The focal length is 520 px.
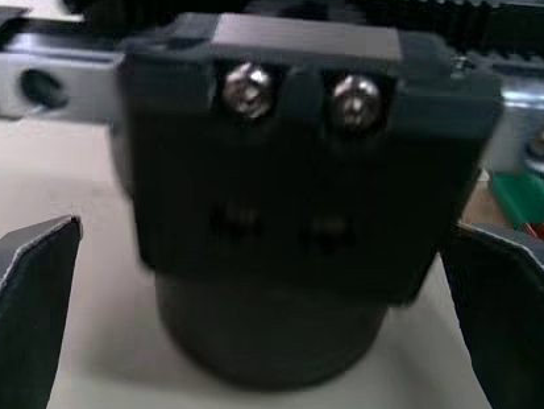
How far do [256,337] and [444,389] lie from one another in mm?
36

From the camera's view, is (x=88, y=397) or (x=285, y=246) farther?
(x=88, y=397)

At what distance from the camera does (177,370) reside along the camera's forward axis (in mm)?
94

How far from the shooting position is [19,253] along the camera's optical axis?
0.072 m

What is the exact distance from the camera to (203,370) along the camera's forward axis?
0.312 feet

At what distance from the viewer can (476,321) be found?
0.089 metres

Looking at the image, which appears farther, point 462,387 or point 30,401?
point 462,387

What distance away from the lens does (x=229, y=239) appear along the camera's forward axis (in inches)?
2.41

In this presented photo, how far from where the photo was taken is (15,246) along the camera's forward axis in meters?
0.074

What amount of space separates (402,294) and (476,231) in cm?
2.9

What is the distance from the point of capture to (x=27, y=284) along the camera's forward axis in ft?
0.229

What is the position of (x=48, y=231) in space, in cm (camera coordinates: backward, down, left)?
(-8.1, 0.4, 3.6)

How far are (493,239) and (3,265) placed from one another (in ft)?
0.237

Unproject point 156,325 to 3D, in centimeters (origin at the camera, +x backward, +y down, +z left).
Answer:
(-10.0, 2.3, 2.2)

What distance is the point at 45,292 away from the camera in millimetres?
78

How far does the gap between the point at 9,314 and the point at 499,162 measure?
0.207 feet

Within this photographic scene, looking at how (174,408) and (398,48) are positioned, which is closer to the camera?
(398,48)

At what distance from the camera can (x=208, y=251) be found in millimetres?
62

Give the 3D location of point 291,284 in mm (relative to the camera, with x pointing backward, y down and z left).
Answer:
(-65, 10, -2)

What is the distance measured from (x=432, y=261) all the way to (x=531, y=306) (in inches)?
0.82

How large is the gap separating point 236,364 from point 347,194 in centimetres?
4.5
